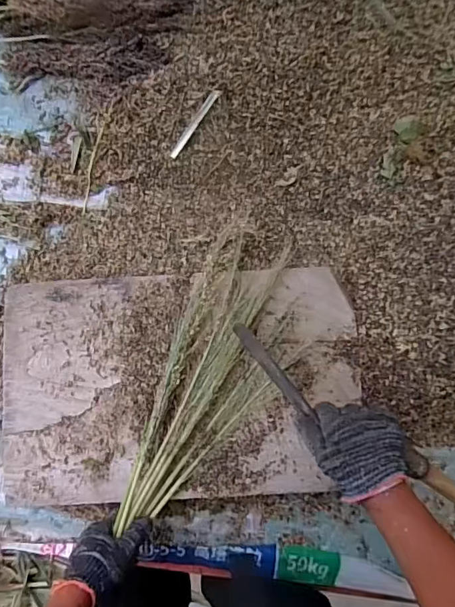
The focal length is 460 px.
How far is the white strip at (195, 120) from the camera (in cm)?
67.7
